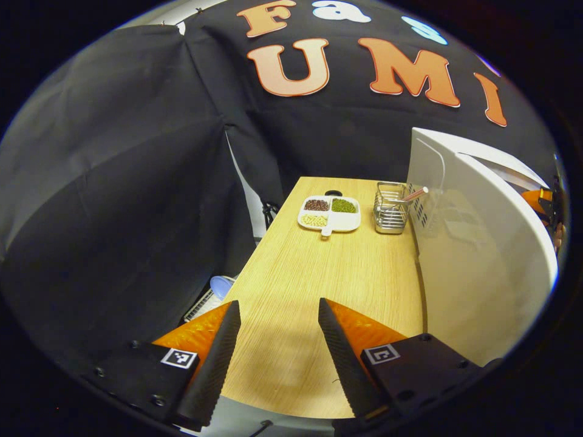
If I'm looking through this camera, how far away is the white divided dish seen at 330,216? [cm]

47.8 cm

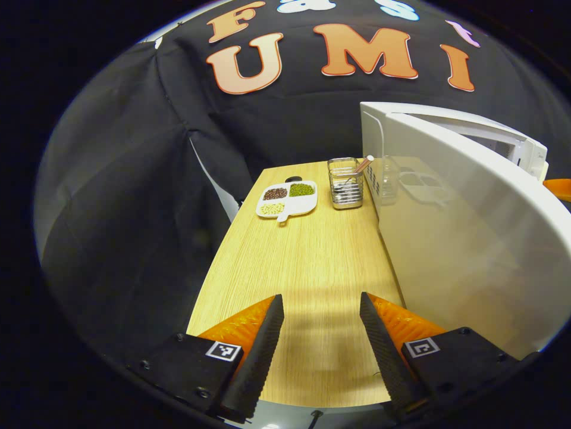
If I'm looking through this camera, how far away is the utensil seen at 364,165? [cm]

32.7 cm

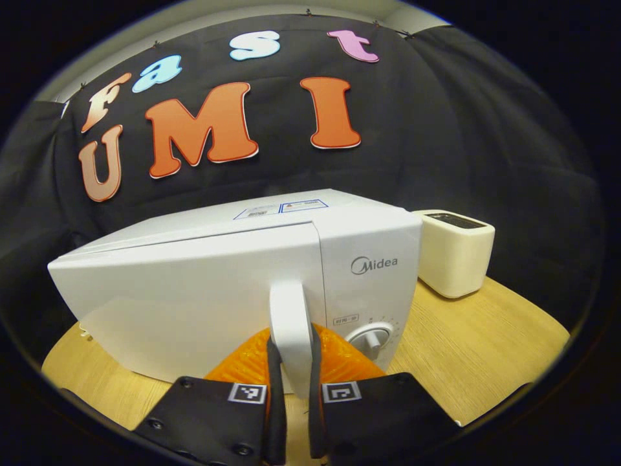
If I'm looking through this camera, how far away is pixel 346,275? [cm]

12.1 cm

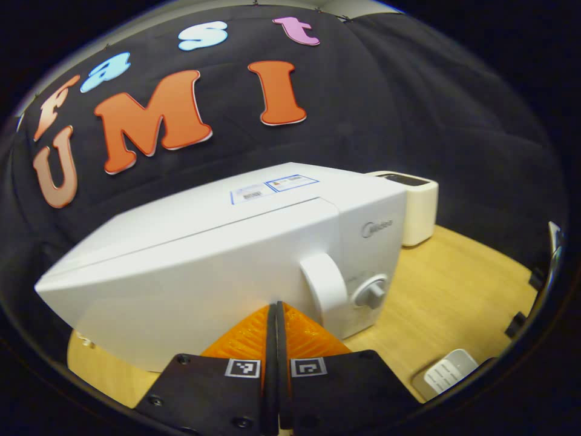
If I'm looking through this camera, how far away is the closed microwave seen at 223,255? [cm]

10.0 cm

